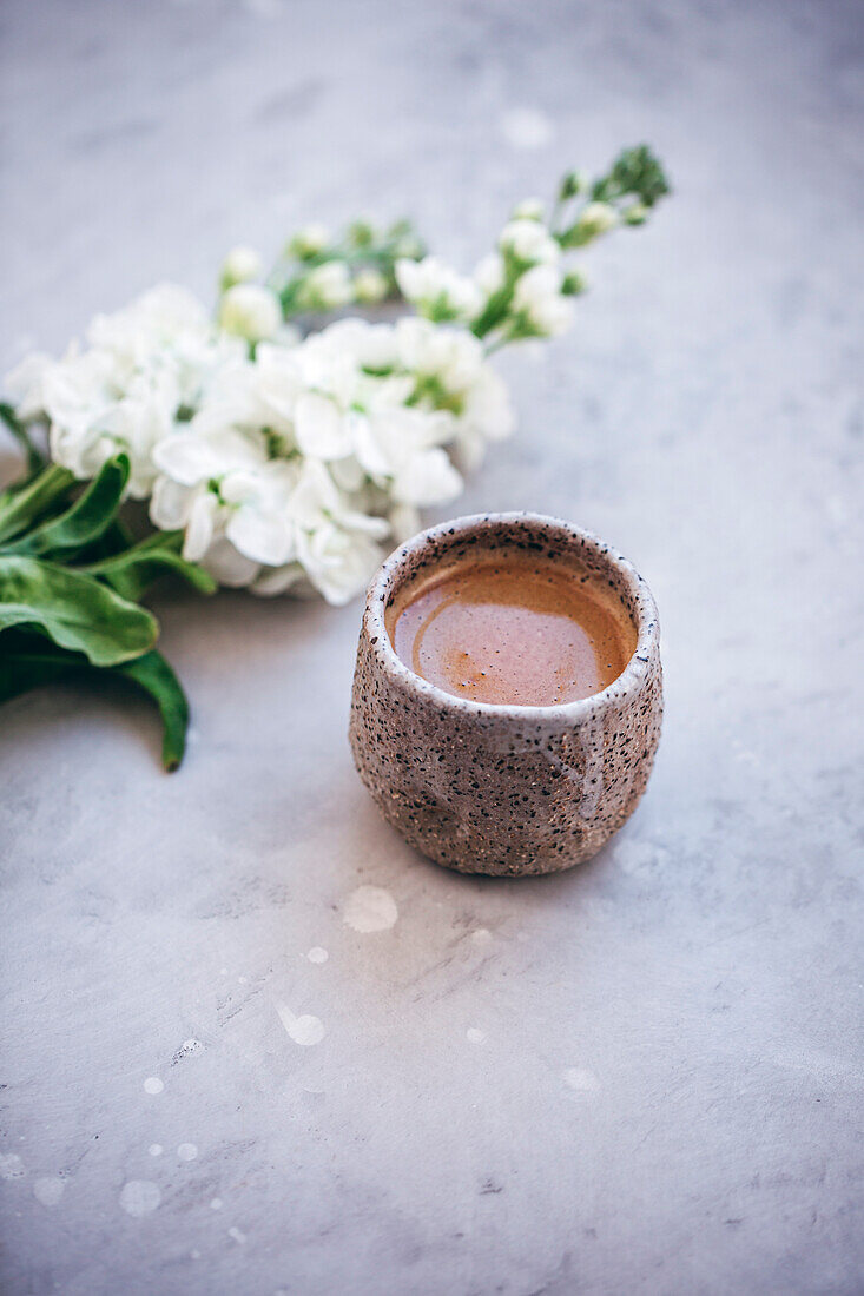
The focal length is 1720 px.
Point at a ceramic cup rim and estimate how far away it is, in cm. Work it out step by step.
Position in the image: (510, 709)
Opposite edges: (368, 595), (658, 645)
Apparent size = √((658 - 368)² + (645 - 595)²) = 294 px
True size ≈ 7.1 cm
Distance from the camera = focal length · true size / apparent size = 1720 · 7.1 / 294 = 41.5 cm
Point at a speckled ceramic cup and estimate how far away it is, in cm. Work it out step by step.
Position in the image: (505, 749)
Opposite edges: (502, 514), (507, 873)
Apparent size = √((507 - 502)² + (873 - 514)²) = 359 px
True size ≈ 8.5 cm
Distance from the camera = focal length · true size / apparent size = 1720 · 8.5 / 359 = 40.7 cm
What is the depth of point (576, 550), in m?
0.437
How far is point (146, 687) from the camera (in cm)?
46.3
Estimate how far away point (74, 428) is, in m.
0.466
